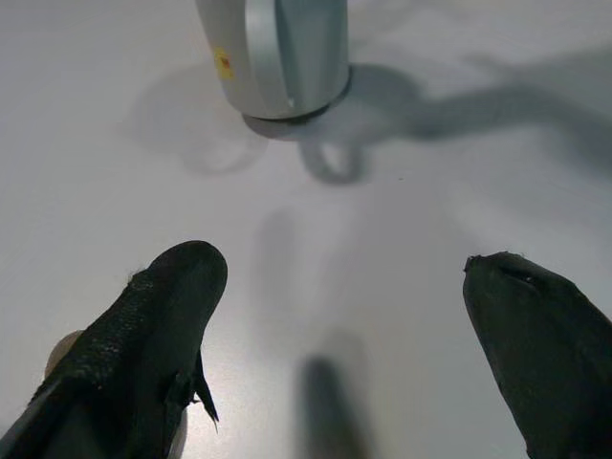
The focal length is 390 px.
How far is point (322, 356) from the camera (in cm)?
15.1
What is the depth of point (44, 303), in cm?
17.8
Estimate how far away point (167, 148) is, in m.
0.223
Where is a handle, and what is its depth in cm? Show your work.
Pixel: (260, 13)
Edge pixels: (249, 60), (281, 55)
Span in pixels = √((281 - 249)² + (60 - 55)²) = 32 px
True span ≈ 1.3 cm
Distance from the camera = focal length · true span / span in pixels = 390 · 1.3 / 32 = 15.8 cm
